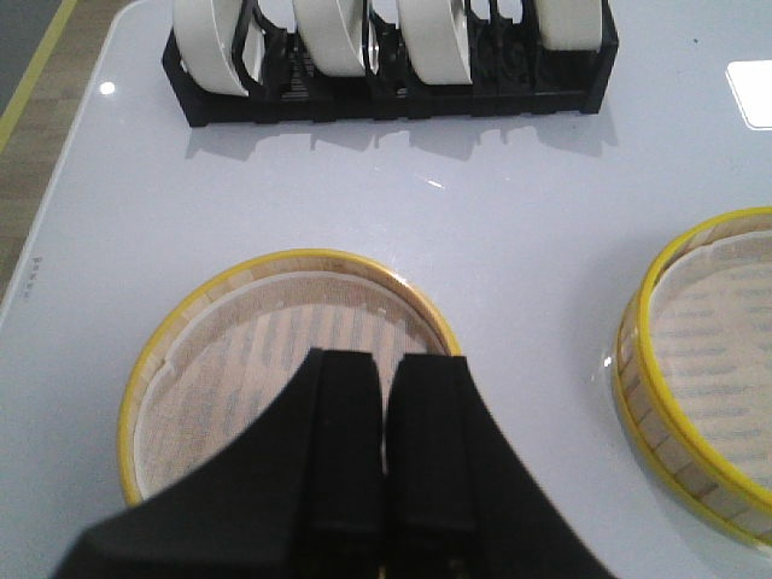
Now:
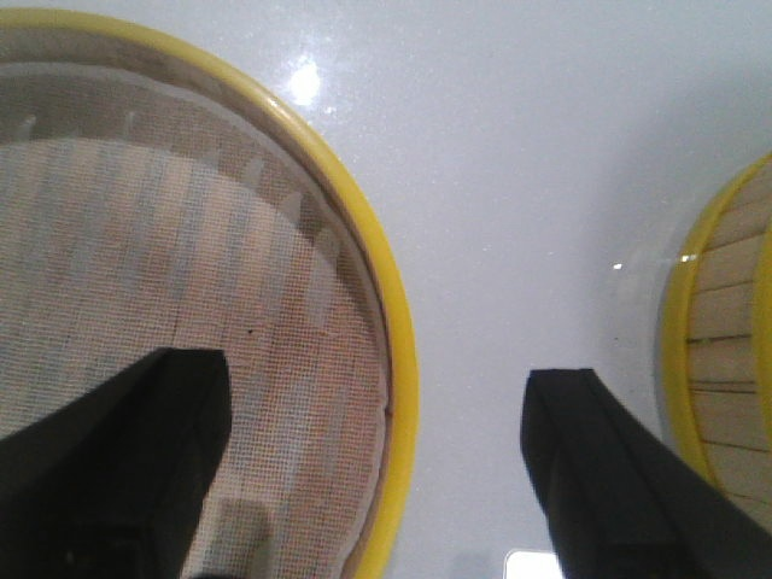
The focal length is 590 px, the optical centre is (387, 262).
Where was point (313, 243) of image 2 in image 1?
[414, 339]
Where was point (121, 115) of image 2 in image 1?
[322, 292]
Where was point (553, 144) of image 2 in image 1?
[536, 282]
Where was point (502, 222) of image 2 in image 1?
[514, 324]
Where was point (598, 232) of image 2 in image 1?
[569, 323]
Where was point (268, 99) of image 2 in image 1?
[389, 271]
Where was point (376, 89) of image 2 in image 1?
[438, 268]
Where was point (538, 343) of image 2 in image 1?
[544, 384]
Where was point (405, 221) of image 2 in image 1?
[461, 329]
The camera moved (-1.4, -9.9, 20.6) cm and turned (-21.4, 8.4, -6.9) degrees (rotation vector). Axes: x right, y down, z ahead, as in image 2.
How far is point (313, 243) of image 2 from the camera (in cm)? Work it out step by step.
In image 1: (414, 339)
Lens distortion: small
Without the rotation = (414, 339) rotated by (21.4, -8.4, 6.9) degrees = (330, 113)
Disparity in y = 113 - 243 = -130 px
Pixels from centre = 113 - 262 = -149 px
Depth = (focal length * move down - pixels from centre * move ahead) / disparity = (590 * (-9.9) - (-149) * 20.6) / (-130) = (-5841 - (-3069.4)) / (-130) = -2771.6 / (-130) = 21.3 cm
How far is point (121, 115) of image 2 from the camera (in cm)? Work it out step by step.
In image 1: (322, 292)
Lens distortion: small
Without the rotation = (322, 292) rotated by (21.4, -8.4, 6.9) degrees = (236, 48)
Disparity in x = 236 - 121 = 115 px
Pixels from centre = 236 - 387 = -151 px
Depth = (focal length * move right - pixels from centre * move ahead) / disparity = (590 * (-1.4) - (-151) * 20.6) / 115 = (-826 - (-3110.6)) / 115 = 2284.6 / 115 = 19.9 cm
